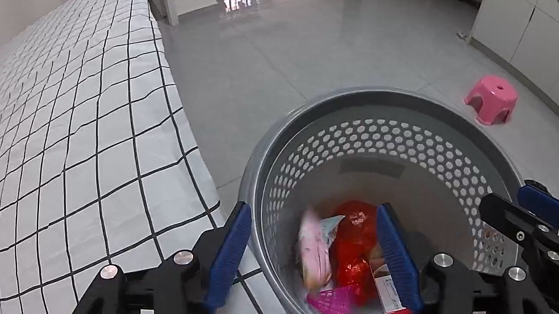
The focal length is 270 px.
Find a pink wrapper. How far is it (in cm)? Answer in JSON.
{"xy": [315, 246], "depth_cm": 33.1}
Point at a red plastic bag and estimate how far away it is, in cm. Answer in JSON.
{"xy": [355, 240], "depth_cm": 35.0}
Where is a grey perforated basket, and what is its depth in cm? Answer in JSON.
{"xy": [383, 106], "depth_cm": 28.2}
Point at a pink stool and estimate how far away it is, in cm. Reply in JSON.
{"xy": [491, 99], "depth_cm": 125.7}
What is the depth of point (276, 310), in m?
0.118
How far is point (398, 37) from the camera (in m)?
1.899
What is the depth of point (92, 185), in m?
0.149
